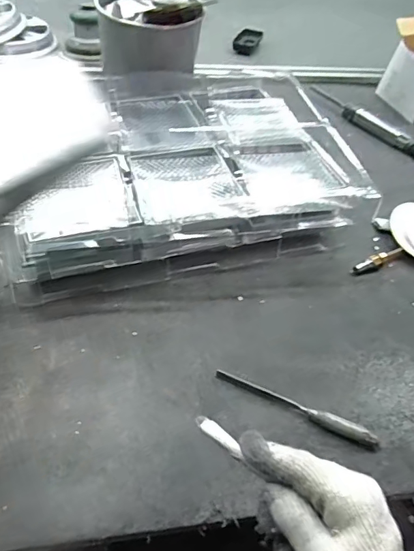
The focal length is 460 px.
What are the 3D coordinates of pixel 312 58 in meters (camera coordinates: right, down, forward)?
(0.336, -0.699, 1.490)

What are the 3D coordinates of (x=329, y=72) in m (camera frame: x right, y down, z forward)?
(0.300, -0.503, 1.147)

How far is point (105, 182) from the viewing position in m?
0.60

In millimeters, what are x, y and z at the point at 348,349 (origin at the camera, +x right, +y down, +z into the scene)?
(177, 93, 591)

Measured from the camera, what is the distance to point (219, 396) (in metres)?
0.51

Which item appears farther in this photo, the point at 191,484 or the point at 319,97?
the point at 319,97

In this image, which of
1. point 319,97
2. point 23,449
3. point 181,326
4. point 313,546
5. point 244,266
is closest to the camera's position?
point 313,546

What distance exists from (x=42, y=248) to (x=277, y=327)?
0.30 m

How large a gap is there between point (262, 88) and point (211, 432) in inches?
25.54

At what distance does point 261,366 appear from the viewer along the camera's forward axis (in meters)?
0.55

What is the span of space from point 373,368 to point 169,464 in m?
0.28

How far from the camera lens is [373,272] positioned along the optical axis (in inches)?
27.34

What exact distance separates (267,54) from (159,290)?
48.76 inches

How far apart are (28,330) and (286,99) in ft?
1.92

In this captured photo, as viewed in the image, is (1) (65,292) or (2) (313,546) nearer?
(2) (313,546)

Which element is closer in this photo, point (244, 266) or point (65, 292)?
point (65, 292)

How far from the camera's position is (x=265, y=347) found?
22.14 inches

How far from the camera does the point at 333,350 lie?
586mm

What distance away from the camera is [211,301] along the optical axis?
23.29 inches

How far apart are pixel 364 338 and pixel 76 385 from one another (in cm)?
36.3

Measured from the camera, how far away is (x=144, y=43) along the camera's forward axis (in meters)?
0.78

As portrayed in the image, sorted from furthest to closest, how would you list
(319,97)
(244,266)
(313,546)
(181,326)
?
1. (319,97)
2. (244,266)
3. (181,326)
4. (313,546)

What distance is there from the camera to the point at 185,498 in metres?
0.43
